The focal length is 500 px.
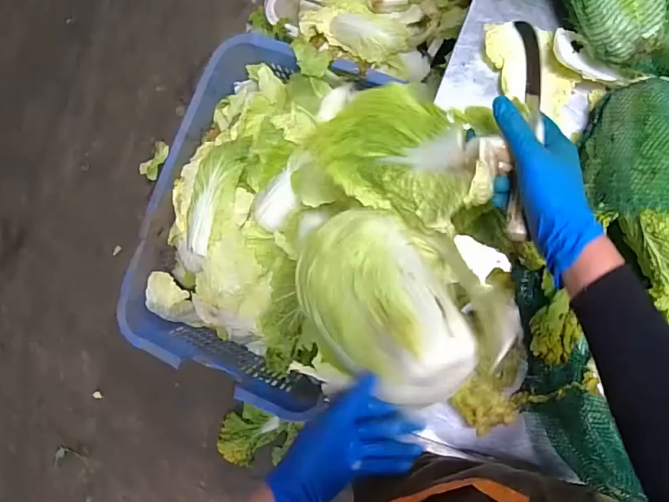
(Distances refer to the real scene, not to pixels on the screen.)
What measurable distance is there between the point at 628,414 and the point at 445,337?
0.17 metres

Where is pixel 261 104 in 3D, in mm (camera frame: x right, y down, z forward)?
(-137, -268, 883)

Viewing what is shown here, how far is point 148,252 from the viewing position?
2.812 ft

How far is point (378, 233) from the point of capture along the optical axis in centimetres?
49.2

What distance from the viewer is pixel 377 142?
1.600 feet

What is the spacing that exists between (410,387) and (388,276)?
0.10 m

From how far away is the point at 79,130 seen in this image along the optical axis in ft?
4.83

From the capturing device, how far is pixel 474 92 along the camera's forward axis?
557 millimetres

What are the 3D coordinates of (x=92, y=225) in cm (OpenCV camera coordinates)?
(-77.6, -8.9, 146.1)

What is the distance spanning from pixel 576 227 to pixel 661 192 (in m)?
0.13

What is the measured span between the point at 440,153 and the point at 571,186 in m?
0.13

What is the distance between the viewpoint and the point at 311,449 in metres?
0.41

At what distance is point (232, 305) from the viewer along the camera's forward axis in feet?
2.63

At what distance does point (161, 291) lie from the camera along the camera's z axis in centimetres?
85.8

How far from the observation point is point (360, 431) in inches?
18.92

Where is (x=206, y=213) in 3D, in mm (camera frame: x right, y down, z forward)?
(-208, -62, 790)
